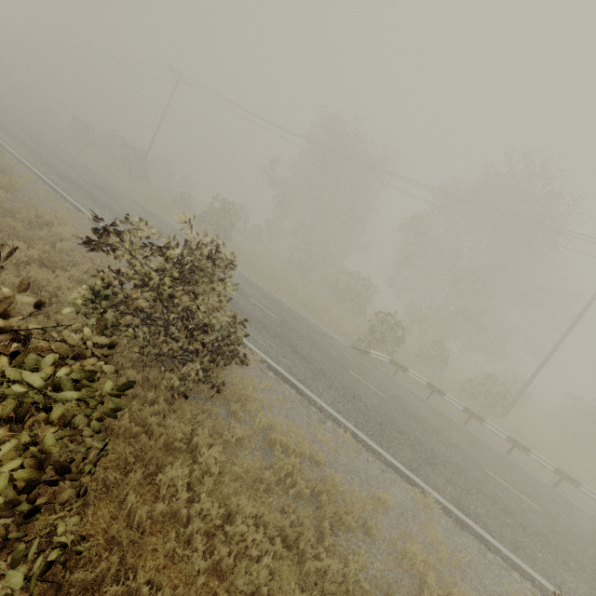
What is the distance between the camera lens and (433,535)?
672cm

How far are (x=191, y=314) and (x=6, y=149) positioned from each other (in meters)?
21.1

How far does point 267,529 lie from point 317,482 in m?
1.49

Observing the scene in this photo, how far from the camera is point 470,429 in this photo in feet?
47.7

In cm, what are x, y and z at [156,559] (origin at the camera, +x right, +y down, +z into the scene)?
(-192, 355, 405)

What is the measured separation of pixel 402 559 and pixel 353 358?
9124 millimetres

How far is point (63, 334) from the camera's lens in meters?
2.39

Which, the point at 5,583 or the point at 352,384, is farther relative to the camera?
the point at 352,384

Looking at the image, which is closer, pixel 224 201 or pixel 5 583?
pixel 5 583

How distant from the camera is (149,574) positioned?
12.7ft

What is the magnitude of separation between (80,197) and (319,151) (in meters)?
20.5

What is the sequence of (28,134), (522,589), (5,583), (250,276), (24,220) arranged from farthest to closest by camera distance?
(28,134) > (250,276) > (24,220) > (522,589) > (5,583)

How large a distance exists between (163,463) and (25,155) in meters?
23.2

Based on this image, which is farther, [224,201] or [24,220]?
[224,201]

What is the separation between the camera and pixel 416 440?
10.1m

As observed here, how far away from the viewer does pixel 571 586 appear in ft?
23.9

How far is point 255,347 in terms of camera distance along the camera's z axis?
1048cm

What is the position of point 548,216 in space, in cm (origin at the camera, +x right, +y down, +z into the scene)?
(1849, -602, 2203)

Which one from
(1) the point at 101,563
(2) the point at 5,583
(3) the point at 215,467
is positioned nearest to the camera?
(2) the point at 5,583

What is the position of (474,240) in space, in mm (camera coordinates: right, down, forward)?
(15952, -5177, 26938)

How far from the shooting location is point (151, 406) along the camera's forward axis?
5.76 metres

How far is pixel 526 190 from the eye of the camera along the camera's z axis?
23.2 meters
